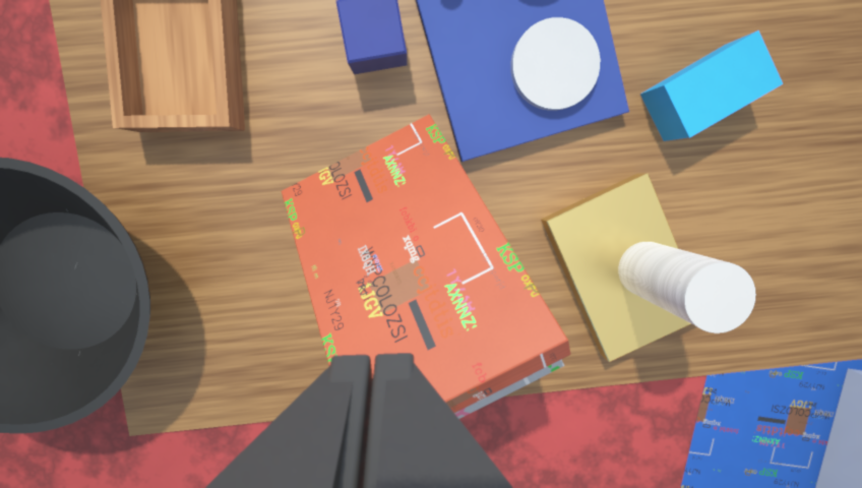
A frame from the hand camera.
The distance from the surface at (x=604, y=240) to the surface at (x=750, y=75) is 0.111 m.
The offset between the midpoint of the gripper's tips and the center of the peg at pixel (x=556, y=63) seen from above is 0.127 m.
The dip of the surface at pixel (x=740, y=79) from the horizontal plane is 0 degrees.
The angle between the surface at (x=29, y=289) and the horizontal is 0 degrees.
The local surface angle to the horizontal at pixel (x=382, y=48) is 0 degrees.
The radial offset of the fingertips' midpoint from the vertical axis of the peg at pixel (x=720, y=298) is 0.140 m.
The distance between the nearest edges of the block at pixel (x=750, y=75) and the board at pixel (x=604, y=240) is 0.023 m.
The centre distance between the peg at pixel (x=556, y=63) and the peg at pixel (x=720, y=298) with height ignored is 0.124 m.
